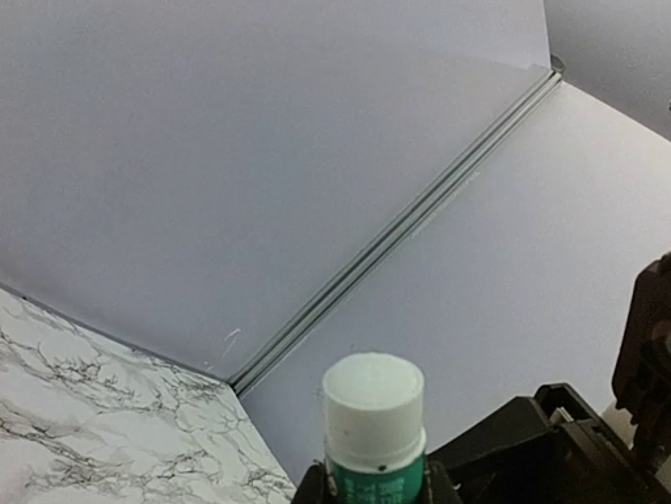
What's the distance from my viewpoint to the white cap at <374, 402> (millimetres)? About 69 mm.
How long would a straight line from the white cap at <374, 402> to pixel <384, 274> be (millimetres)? Looks like 769 mm.
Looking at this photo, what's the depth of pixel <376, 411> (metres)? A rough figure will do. Around 0.07 m.
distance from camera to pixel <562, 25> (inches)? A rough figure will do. About 74 in.
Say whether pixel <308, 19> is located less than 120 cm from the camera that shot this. yes
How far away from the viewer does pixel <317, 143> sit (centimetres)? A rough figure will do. 64 cm from the camera.
